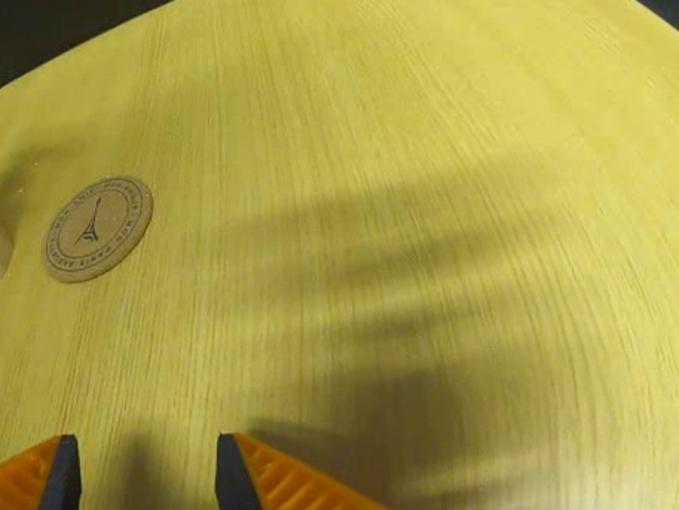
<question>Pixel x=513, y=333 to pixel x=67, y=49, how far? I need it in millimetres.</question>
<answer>I'd say 598 mm.</answer>
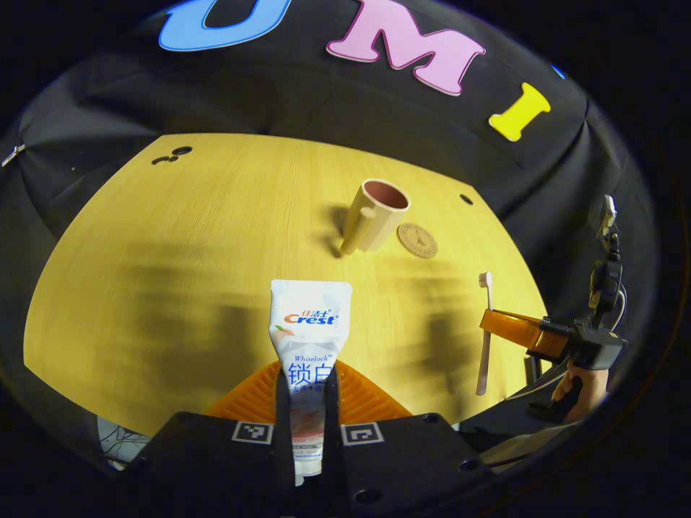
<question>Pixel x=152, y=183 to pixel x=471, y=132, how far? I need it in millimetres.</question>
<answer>I'd say 843 mm.</answer>
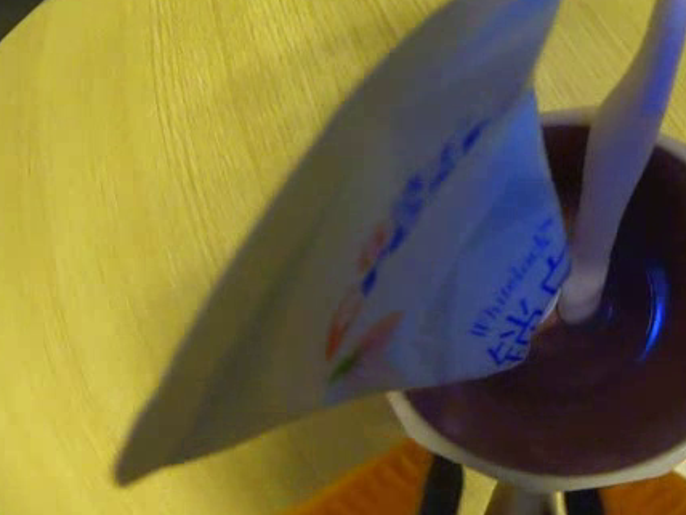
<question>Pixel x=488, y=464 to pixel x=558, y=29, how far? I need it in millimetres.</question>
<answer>I'd say 189 mm.</answer>
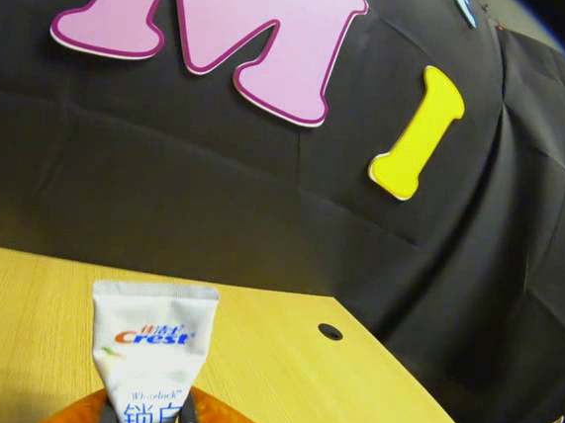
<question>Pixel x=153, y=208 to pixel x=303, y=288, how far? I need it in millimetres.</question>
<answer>I'd say 362 mm.</answer>
